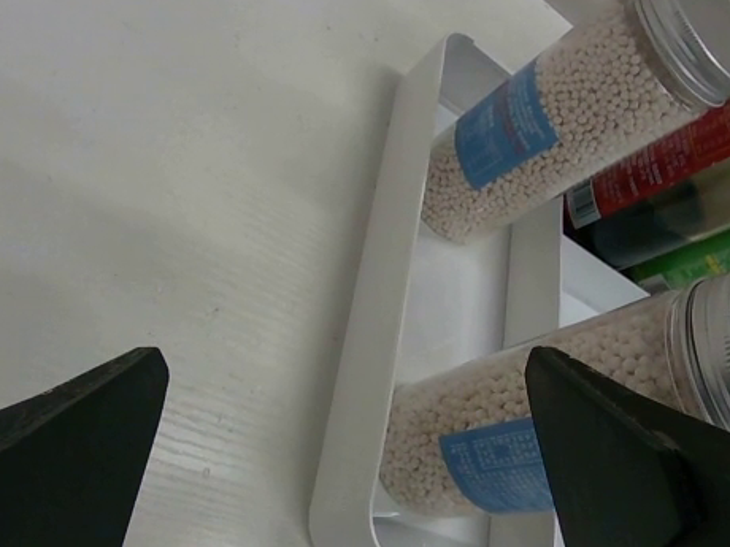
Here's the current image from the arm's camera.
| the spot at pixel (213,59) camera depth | 29 cm |
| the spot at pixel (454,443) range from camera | 22 cm |
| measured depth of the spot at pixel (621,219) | 34 cm |
